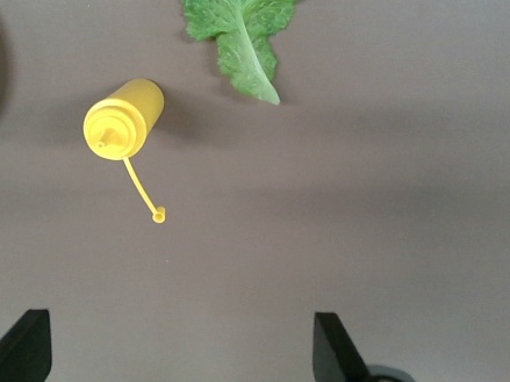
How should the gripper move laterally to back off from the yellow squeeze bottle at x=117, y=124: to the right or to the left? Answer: Right.
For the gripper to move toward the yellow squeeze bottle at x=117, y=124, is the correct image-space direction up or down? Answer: Up.
